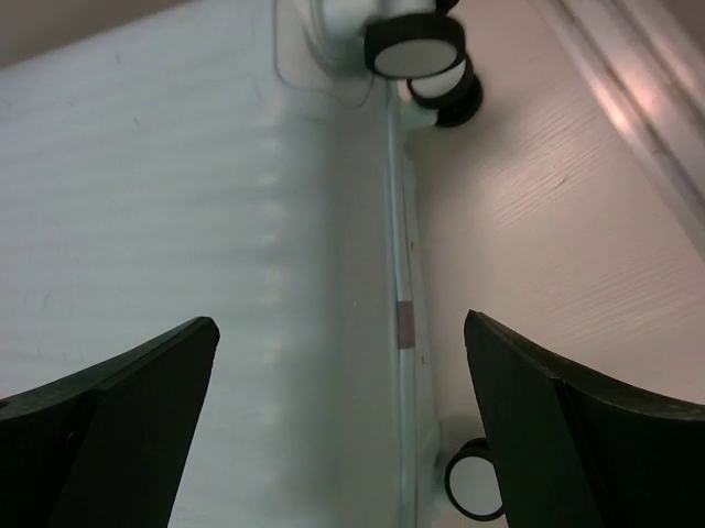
Operator: What is the distance between the camera and the surface at (467,472)?
Robot: 347 mm
Operator: Depth check: which is nearer the camera, the surface at (490,62) or the surface at (384,508)?
Robot: the surface at (384,508)
Operator: Nearer to camera: the surface at (467,286), or the surface at (9,413)?
Robot: the surface at (9,413)
Operator: How far off is the surface at (88,241) from whoever took this picture?
Robot: 274 mm
Operator: What's the distance from my viewpoint to the surface at (604,428)?
Robot: 66 mm
Operator: What is the true 3D distance from the surface at (9,413) to the surface at (467,286)?
Robot: 366 mm
